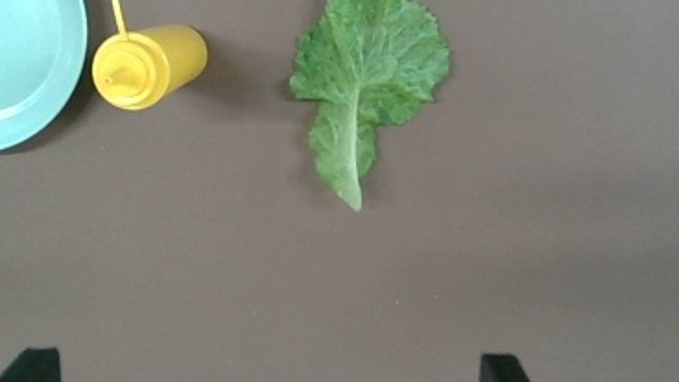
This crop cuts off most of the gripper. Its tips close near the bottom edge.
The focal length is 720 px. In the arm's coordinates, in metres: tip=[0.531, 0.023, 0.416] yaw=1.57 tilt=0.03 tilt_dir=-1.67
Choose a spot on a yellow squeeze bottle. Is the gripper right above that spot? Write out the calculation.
Yellow squeeze bottle: pixel (150, 65)
Where the gripper would land: (318, 128)
Error right in the picture ≈ -0.096 m
Error up in the picture ≈ 0.057 m
Picture right, in the arm's axes = (cos(yaw), sin(yaw)) = (cos(1.57), sin(1.57)) = (0.001, 1.000)
Picture up, in the arm's axes = (-sin(yaw), cos(yaw)) = (-1.000, 0.001)
Move = error right · picture right + error up · picture up = -0.096 · (0.001, 1.000) + 0.057 · (-1.000, 0.001) = (-0.057, -0.096) m
Target = tip + move = (0.531, 0.023) + (-0.057, -0.096) = (0.474, -0.073) m
Distance to move = √((-0.057)² + (-0.096)²) = 0.112 m
Lined up (within 0.02 m)? 0.112 ≥ 0.02, so no
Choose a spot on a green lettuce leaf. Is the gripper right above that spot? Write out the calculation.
Green lettuce leaf: pixel (366, 71)
Where the gripper would land: (318, 128)
Error right in the picture ≈ 0.037 m
Error up in the picture ≈ 0.045 m
Picture right, in the arm's axes = (cos(yaw), sin(yaw)) = (cos(1.57), sin(1.57)) = (0.001, 1.000)
Picture up, in the arm's axes = (-sin(yaw), cos(yaw)) = (-1.000, 0.001)
Move = error right · picture right + error up · picture up = 0.037 · (0.001, 1.000) + 0.045 · (-1.000, 0.001) = (-0.045, 0.037) m
Target = tip + move = (0.531, 0.023) + (-0.045, 0.037) = (0.486, 0.060) m
Distance to move = √((-0.045)² + 0.037²) = 0.058 m
Lined up (within 0.02 m)? 0.058 ≥ 0.02, so no
